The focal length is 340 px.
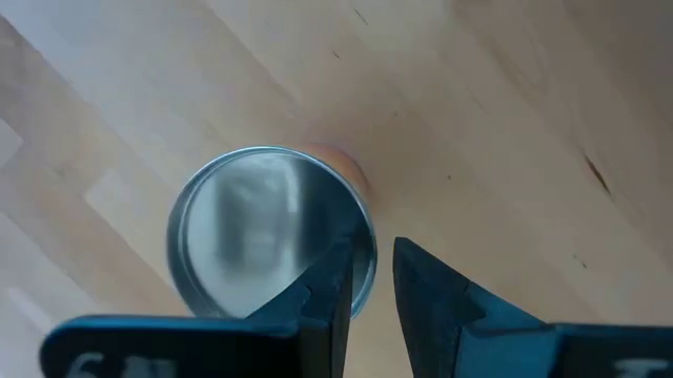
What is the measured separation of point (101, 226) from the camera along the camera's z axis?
0.22 meters

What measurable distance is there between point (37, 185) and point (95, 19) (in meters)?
0.11

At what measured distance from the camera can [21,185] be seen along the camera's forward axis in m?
0.22

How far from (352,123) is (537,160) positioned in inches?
4.23

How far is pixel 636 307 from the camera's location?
199mm

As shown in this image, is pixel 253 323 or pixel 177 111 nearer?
pixel 253 323

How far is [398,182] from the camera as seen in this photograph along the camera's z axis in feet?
0.66

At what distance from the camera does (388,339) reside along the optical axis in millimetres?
215

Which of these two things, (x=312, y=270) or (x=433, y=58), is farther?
(x=433, y=58)

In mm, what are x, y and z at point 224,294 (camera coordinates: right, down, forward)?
(-45, 40, 133)

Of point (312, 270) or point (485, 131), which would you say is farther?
point (485, 131)

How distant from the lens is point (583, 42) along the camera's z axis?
182 mm

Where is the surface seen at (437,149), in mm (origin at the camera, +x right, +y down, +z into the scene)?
(57, -25, 196)

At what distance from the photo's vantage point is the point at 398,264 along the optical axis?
0.10m

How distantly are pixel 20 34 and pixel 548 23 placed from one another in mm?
310

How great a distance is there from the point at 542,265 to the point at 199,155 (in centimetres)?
21.7

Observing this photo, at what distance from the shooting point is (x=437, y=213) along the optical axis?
20.1cm
